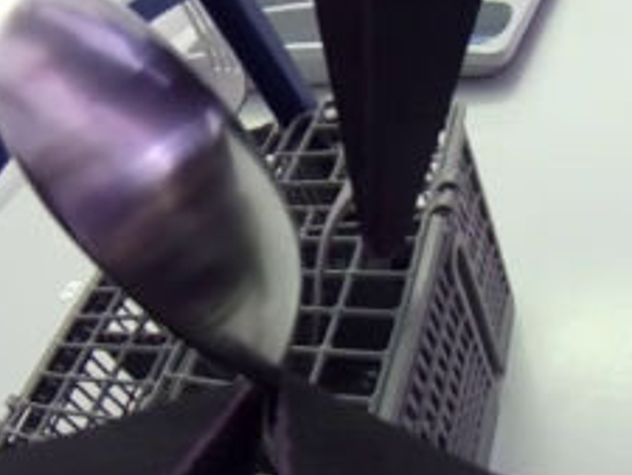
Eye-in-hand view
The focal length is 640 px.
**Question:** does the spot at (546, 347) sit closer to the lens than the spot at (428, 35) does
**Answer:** no

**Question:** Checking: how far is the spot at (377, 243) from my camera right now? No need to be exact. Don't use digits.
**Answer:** one hundred forty-nine millimetres

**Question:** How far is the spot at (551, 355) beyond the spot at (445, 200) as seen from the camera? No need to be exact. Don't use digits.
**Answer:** seventy-seven millimetres

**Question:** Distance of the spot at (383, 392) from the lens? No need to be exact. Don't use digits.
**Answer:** one hundred sixty-seven millimetres

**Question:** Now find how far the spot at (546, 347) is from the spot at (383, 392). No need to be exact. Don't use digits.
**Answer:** one hundred fifty-one millimetres

